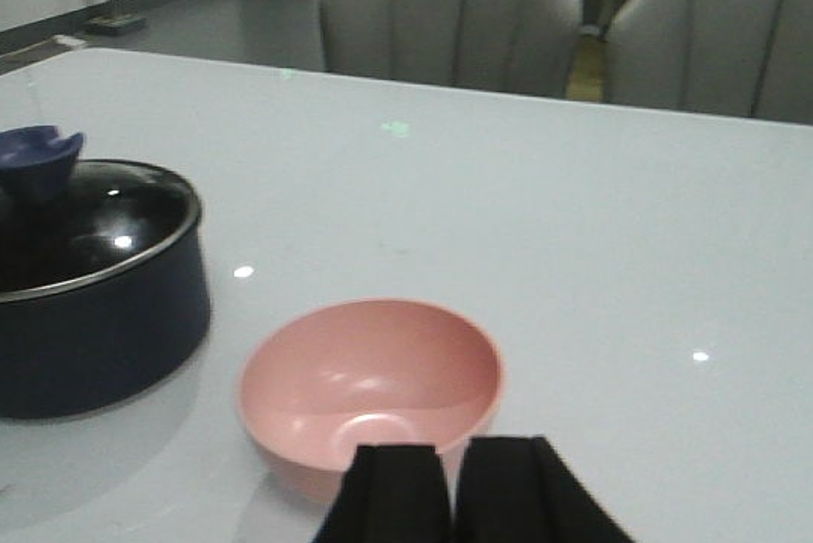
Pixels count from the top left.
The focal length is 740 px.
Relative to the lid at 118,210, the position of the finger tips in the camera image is lower.
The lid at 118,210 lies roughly 15 in from the fingertips.
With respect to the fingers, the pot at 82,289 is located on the left.
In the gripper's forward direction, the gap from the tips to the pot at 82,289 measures 10 in.
